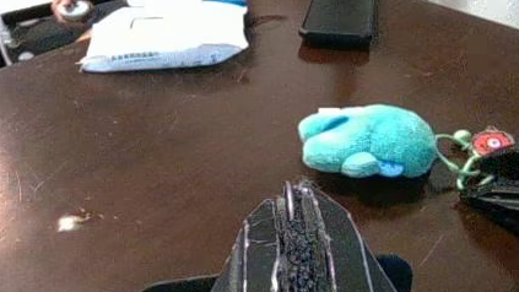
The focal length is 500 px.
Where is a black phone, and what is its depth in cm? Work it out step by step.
Location: (339, 20)
Edges: (306, 15), (374, 15)
Span in pixels = 374 - 306 = 68 px
True span ≈ 7.5 cm
Depth = focal length × true span / span in pixels = 500 × 7.5 / 68 = 55.1 cm
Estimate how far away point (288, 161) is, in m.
0.38
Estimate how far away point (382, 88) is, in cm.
45.5
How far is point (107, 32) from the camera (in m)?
0.52
